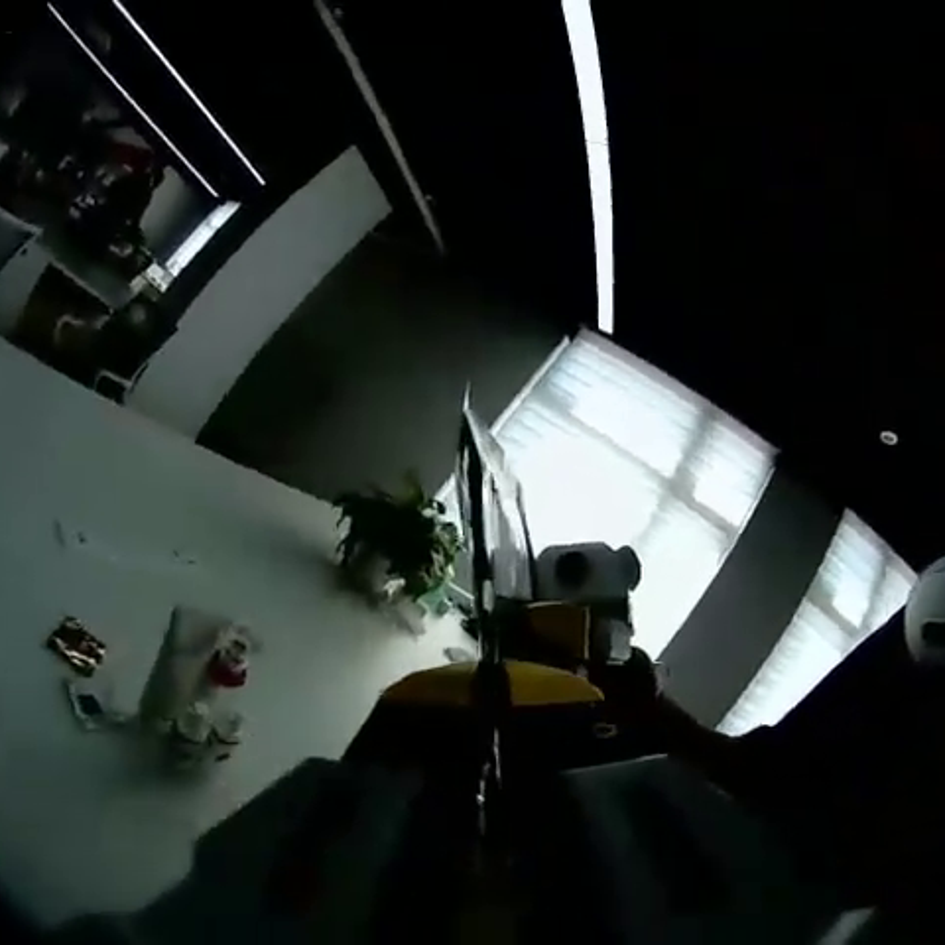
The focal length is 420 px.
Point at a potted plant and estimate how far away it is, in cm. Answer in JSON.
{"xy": [396, 546], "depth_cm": 110.9}
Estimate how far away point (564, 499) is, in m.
2.63
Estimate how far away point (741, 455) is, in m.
2.41
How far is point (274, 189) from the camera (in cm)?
225.4
